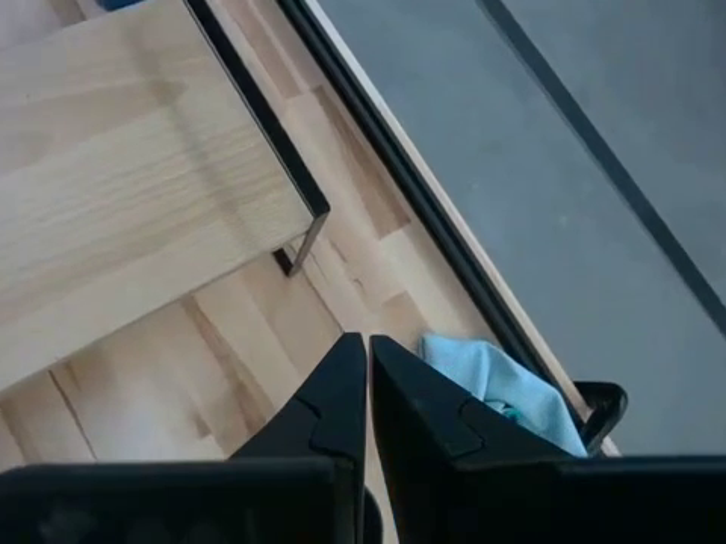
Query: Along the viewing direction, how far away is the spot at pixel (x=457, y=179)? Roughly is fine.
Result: 1.46 meters.
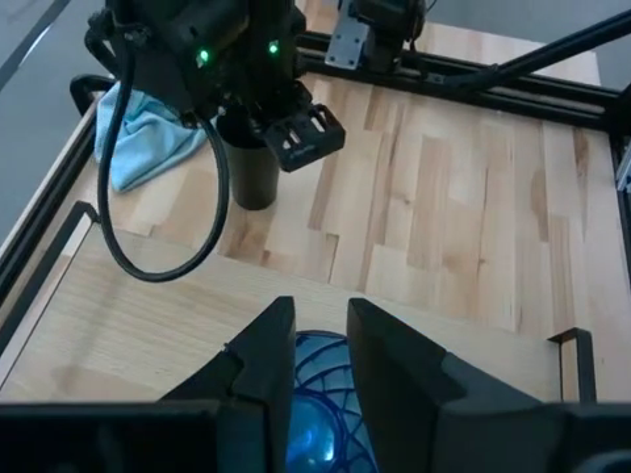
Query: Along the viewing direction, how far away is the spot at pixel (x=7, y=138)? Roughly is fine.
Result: 1.53 meters.
